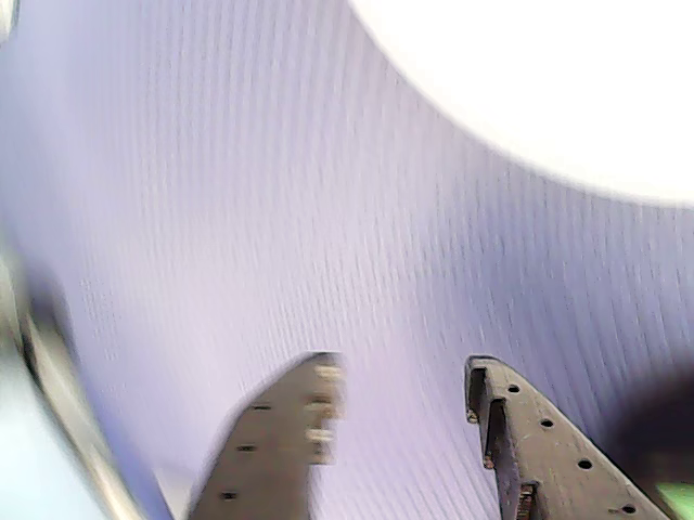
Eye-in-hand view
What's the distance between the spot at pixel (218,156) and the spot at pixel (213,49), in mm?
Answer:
Roughly 58 millimeters.
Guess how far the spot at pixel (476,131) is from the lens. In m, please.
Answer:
Roughly 0.222 meters.
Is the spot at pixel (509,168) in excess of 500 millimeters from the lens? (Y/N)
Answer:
N.
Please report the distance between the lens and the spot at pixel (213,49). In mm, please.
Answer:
The camera is 262 millimeters from the spot at pixel (213,49).
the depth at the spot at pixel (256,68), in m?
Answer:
Estimated at 0.258 meters.
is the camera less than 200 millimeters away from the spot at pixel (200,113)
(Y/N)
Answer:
N.
